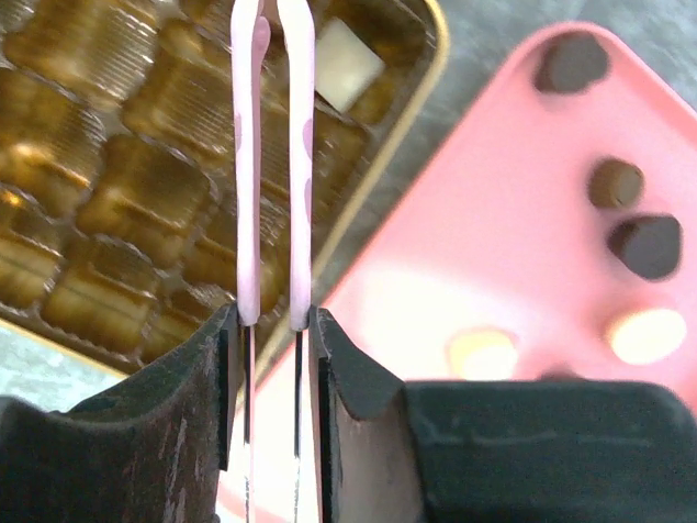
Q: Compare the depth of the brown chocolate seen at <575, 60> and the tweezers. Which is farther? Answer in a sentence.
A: Comparing the brown chocolate seen at <575, 60> with the tweezers, the object at greater depth is the brown chocolate.
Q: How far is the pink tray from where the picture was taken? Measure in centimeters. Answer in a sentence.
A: The pink tray has a depth from the camera of 24.5 centimeters.
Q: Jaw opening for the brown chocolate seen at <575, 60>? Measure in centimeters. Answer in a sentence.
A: From the image, the width of the brown chocolate seen at <575, 60> is estimated at 2.8 centimeters.
